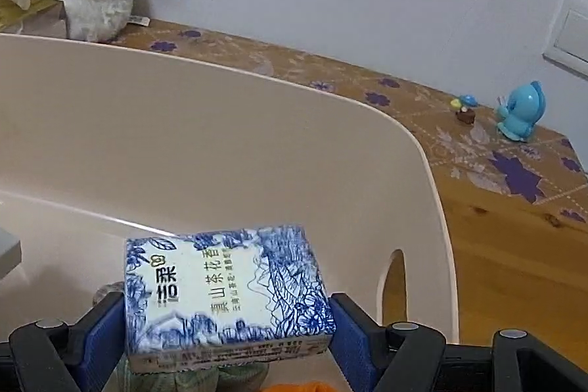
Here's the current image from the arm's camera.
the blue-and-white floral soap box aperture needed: 2.2 inches.
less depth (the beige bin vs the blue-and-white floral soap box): The blue-and-white floral soap box.
